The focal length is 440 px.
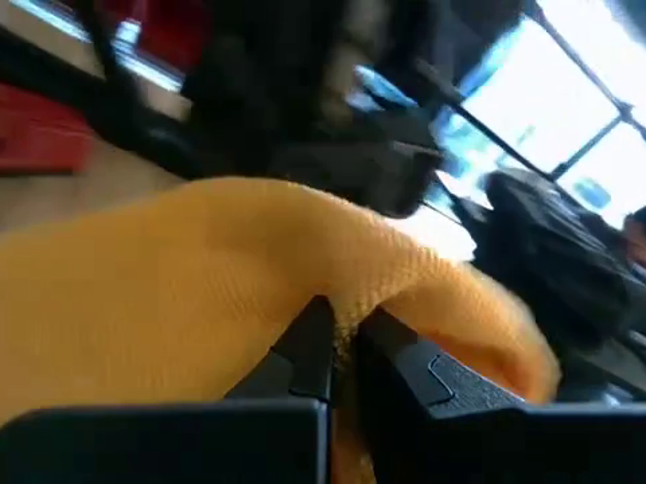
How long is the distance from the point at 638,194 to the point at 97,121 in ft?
12.215

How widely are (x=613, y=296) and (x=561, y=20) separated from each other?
2.632 m

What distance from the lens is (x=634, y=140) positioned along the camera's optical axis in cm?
307.5

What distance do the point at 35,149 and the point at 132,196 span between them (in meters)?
0.085

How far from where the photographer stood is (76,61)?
452mm

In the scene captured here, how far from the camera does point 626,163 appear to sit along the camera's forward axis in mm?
3125

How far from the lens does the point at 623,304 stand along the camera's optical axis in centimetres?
107.8

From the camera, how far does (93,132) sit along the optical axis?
15.70 inches

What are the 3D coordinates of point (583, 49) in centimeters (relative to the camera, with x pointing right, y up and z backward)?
(176.6, 131.2, -297.4)

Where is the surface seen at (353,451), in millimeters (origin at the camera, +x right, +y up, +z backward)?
(6, -43, -89)

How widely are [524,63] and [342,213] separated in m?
3.543

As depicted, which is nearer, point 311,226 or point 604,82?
point 311,226

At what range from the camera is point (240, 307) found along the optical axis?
0.107 meters

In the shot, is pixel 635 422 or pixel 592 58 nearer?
pixel 635 422

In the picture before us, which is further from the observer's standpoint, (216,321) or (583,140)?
(583,140)

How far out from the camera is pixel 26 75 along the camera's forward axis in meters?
0.370

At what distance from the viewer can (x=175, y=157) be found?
42.6 cm

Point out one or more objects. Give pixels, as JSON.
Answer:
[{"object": "cloth", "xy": [148, 309]}]
